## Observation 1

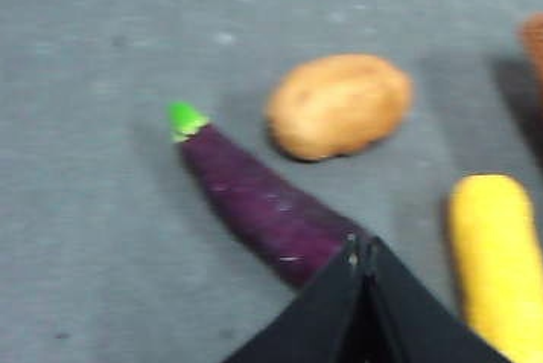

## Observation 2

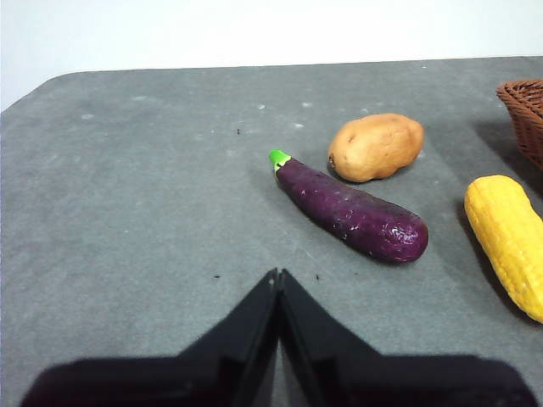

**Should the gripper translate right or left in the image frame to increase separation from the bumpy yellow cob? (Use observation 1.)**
left

